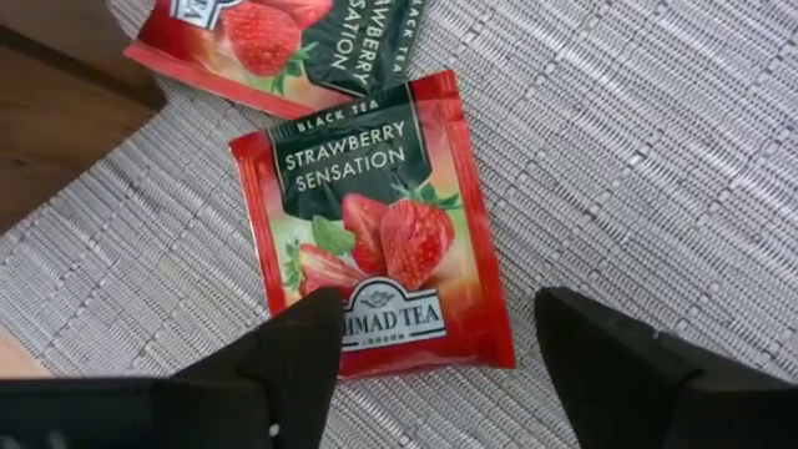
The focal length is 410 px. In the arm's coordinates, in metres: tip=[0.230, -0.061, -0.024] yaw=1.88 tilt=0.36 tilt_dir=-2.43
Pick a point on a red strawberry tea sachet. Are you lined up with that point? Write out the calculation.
Red strawberry tea sachet: pixel (378, 231)
Spot straight below the gripper: (440, 296)
Error right in the image ≈ -0.017 m
Error up in the image ≈ 0.018 m
Image right, in the arm's axes = (cos(yaw), sin(yaw)) = (cos(1.88), sin(1.88)) = (-0.304, 0.953)
Image up, in the arm's axes = (-sin(yaw), cos(yaw)) = (-0.953, -0.304)
Move = error right * image right + error up * image up = -0.017 * (-0.304, 0.953) + 0.018 * (-0.953, -0.304) = (-0.012, -0.022) m
New position = tip + move = (0.230, -0.061) + (-0.012, -0.022) = (0.218, -0.083) m
Distance to move = sqrt((-0.012)^2 + (-0.022)^2) = 0.025 m
Lined up (within 0.02 m)? 0.025 >= 0.02, so no
